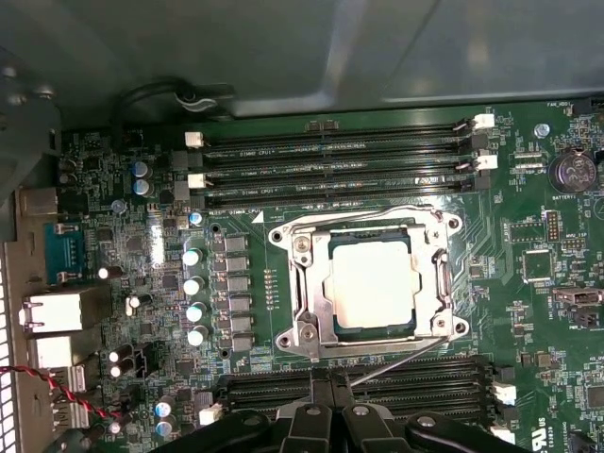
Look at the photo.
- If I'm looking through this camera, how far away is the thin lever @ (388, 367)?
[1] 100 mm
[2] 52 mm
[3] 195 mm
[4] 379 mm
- [3] 195 mm
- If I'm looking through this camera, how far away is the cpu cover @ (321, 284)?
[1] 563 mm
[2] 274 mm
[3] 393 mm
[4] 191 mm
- [4] 191 mm
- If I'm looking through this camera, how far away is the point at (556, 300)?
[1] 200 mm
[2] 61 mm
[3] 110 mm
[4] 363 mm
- [1] 200 mm
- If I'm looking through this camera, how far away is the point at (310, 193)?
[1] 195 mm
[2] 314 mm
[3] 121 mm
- [1] 195 mm
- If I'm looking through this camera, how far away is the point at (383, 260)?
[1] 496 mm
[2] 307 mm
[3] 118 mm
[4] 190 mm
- [4] 190 mm
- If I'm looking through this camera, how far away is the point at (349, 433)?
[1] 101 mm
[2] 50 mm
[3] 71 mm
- [1] 101 mm
